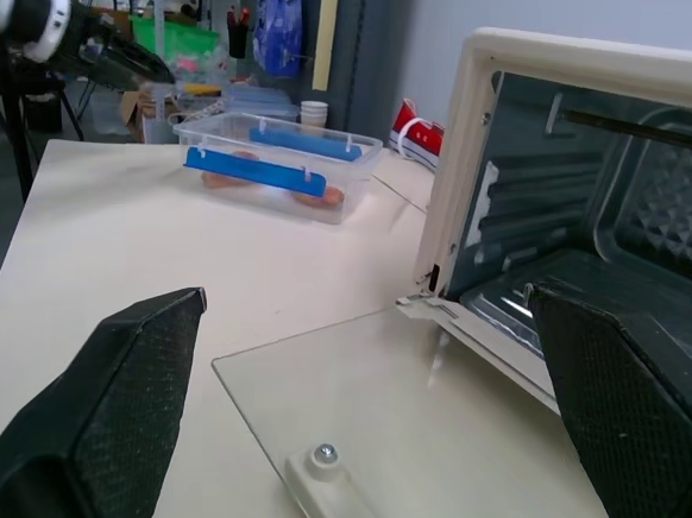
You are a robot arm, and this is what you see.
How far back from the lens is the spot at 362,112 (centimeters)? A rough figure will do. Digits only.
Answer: 100
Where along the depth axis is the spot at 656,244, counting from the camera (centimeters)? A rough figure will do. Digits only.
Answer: 37
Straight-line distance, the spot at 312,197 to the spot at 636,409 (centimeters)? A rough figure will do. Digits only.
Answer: 44
